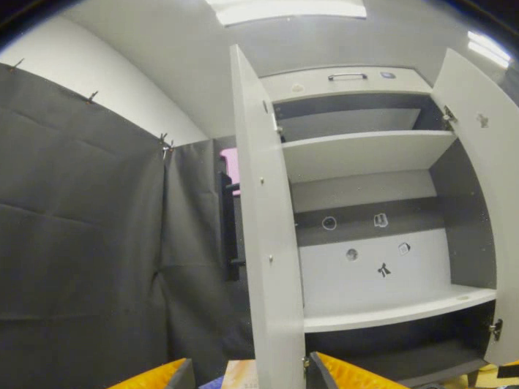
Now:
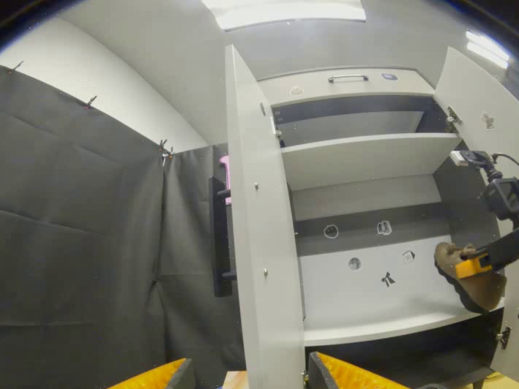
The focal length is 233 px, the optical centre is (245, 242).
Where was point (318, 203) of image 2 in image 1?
[316, 196]
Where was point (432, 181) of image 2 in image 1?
[428, 176]
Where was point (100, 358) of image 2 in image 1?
[104, 349]
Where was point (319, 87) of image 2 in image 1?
[319, 84]
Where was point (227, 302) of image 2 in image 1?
[228, 292]
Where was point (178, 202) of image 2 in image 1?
[180, 195]
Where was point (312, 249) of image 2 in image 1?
[311, 240]
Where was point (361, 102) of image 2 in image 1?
[360, 100]
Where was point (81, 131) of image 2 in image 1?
[83, 125]
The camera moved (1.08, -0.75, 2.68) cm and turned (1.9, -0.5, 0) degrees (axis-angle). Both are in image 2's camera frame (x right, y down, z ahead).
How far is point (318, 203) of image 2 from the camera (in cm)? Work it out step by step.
In image 1: (316, 196)
Lens distortion: too large to triangulate
Depth ≈ 73.4 cm
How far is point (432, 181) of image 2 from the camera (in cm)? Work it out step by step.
In image 1: (428, 176)
Lens distortion: too large to triangulate
Depth ≈ 57.4 cm
